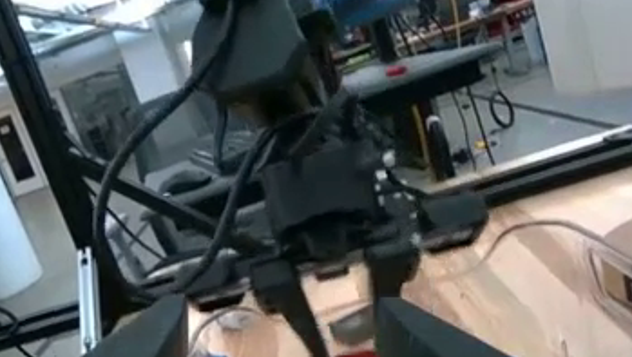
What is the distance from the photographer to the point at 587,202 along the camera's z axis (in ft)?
2.375

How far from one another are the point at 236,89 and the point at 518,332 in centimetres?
31.3

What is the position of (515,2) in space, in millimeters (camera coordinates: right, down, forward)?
(1651, -1473, 5379)

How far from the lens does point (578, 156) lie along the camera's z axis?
0.848 m

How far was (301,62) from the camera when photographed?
1.050 feet

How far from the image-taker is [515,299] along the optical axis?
0.538 meters

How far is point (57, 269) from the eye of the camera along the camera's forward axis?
453.1cm

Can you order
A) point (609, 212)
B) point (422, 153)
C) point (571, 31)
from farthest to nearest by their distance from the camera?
point (422, 153) → point (609, 212) → point (571, 31)

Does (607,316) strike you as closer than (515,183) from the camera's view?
Yes

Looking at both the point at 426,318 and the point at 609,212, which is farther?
the point at 609,212

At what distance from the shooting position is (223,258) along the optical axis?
0.348 meters

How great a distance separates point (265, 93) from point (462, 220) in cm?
13.1

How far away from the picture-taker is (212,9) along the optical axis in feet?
1.085

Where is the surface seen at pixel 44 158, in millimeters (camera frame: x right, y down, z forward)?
(-372, -29, 766)

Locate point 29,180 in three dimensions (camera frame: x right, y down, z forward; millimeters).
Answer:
(-2359, 7, 4580)

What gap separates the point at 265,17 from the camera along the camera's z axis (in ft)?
1.052

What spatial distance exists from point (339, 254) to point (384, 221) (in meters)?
0.032

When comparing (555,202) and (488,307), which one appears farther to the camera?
(555,202)

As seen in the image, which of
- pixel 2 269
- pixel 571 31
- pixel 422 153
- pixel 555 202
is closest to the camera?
pixel 571 31

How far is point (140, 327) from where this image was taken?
85 mm

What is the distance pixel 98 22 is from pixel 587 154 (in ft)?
15.350

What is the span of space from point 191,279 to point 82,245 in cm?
52.1

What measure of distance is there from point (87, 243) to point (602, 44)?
652 millimetres
